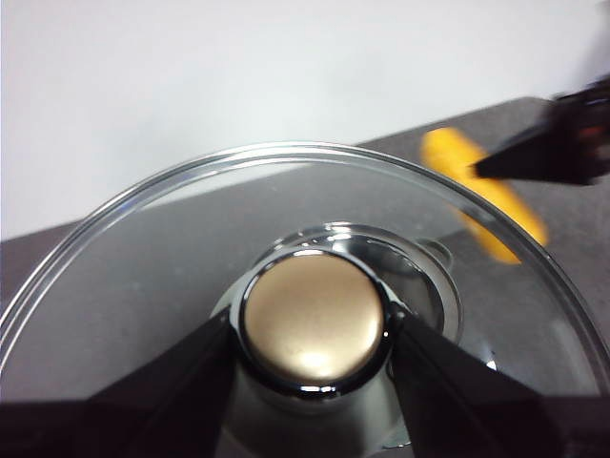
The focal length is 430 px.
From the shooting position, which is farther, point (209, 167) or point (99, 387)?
point (99, 387)

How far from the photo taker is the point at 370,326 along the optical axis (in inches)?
3.97

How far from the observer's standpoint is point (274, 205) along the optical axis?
805mm

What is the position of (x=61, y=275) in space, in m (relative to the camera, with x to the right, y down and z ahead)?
(-0.097, 0.018, 0.169)

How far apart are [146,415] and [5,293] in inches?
28.97

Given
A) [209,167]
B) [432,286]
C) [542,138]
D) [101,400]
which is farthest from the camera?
[432,286]

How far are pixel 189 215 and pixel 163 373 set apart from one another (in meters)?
0.731

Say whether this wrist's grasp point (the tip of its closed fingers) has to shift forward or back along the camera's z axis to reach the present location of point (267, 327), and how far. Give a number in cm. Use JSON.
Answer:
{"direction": "back", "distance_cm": 3.2}

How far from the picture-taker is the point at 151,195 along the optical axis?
18.9 cm

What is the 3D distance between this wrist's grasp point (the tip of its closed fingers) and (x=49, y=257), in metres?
0.108

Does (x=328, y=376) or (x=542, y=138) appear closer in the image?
(x=328, y=376)

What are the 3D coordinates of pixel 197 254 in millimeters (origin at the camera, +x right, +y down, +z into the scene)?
(-189, 41, 715)

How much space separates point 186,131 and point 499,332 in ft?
1.918

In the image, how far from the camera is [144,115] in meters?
0.699

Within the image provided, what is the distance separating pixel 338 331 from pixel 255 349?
0.76 inches

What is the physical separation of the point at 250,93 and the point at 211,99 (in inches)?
2.73

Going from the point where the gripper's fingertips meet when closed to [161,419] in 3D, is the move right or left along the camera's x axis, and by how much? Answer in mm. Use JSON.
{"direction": "left", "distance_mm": 27}

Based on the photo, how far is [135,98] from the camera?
67.6cm

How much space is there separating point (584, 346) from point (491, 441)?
12.2 cm

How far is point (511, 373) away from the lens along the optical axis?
21.40 inches

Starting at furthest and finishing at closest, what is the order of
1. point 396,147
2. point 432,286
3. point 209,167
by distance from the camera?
point 396,147, point 432,286, point 209,167

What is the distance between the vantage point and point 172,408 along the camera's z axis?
0.081 m

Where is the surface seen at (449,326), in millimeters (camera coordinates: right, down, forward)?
(142, 101, 450)

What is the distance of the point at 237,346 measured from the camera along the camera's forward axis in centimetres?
9.9

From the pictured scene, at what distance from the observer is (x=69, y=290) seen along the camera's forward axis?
664 mm

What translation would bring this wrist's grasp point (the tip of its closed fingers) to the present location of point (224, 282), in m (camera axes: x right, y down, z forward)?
(-0.135, 0.055, 0.535)

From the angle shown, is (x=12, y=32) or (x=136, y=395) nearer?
(x=136, y=395)
